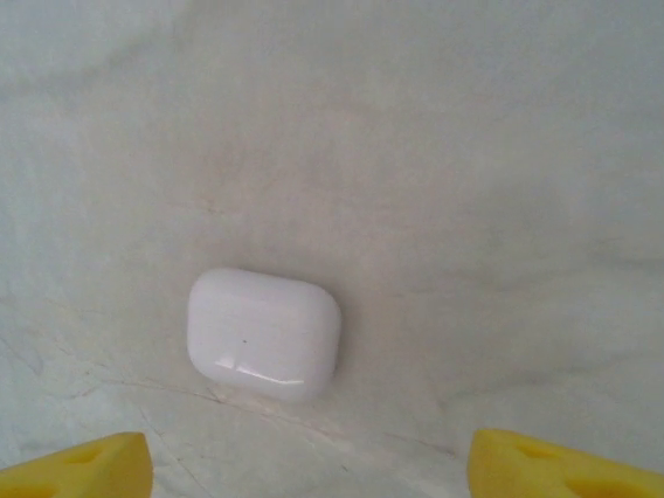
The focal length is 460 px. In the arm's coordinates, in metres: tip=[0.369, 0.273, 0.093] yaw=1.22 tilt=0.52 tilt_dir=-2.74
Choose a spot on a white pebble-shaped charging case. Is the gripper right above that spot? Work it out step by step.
White pebble-shaped charging case: pixel (263, 332)
Spot straight below the gripper: (386, 360)
Gap right in the picture ≈ -0.041 m
Gap up in the picture ≈ 0.011 m
Picture right, in the arm's axes = (cos(yaw), sin(yaw)) = (cos(1.22), sin(1.22)) = (0.344, 0.939)
Picture up, in the arm's axes = (-sin(yaw), cos(yaw)) = (-0.939, 0.344)
Move = gap right · picture right + gap up · picture up = -0.041 · (0.344, 0.939) + 0.011 · (-0.939, 0.344) = (-0.024, -0.035) m
New position = tip + move = (0.369, 0.273) + (-0.024, -0.035) = (0.345, 0.238) m
Distance to move = √((-0.024)² + (-0.035)²) = 0.042 m
Lined up (within 0.02 m)? 0.042 ≥ 0.02, so no
